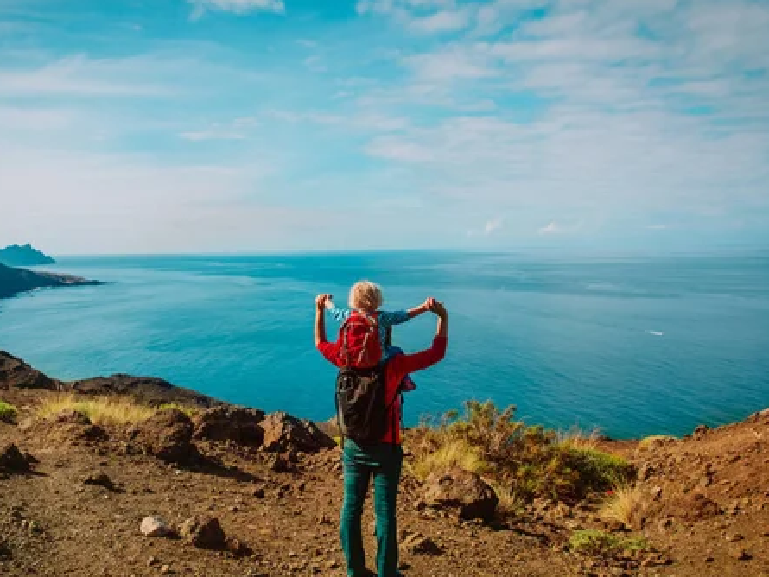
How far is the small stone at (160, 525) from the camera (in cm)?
512.5
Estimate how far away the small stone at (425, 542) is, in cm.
525.4
